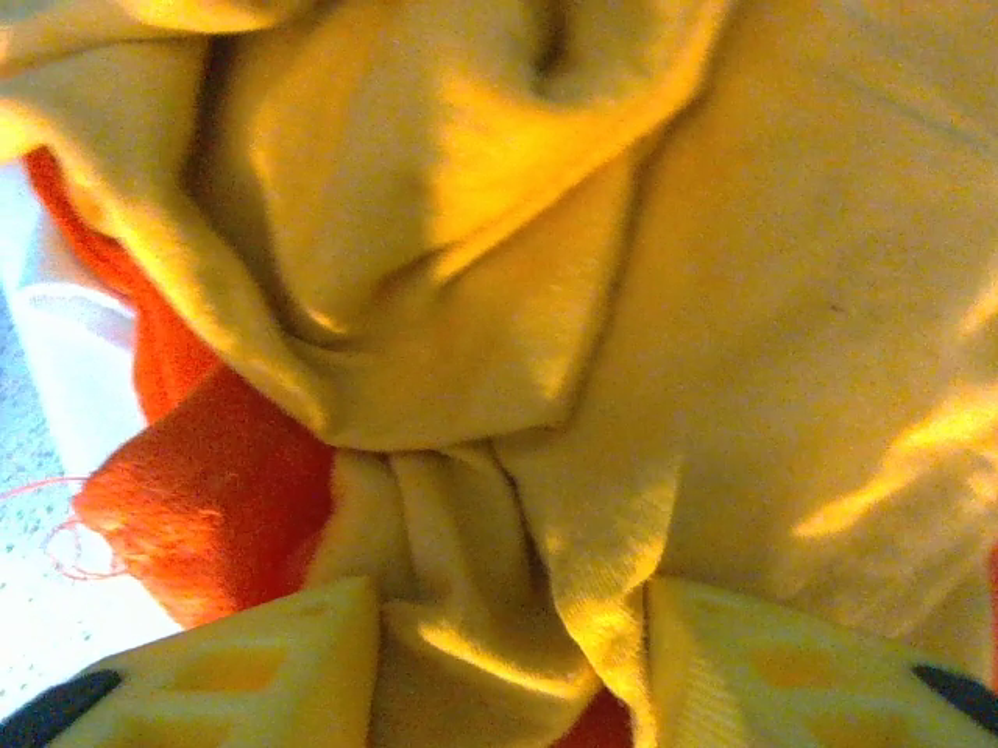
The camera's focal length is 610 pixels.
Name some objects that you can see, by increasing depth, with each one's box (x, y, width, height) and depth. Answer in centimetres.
- red cloth: [25, 150, 307, 476], 9.0 cm
- yellow cloth: [0, 0, 998, 748], 9.6 cm

